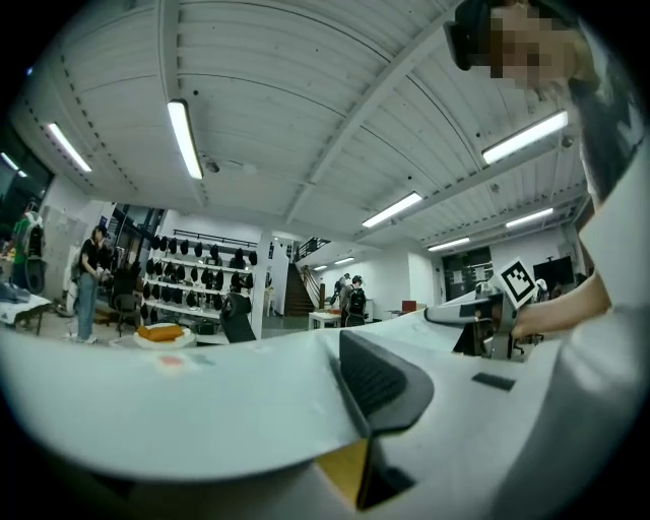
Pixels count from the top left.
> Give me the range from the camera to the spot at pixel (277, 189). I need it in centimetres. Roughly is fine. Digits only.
258
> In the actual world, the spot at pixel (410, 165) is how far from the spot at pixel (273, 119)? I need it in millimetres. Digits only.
1873
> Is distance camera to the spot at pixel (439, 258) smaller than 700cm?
yes
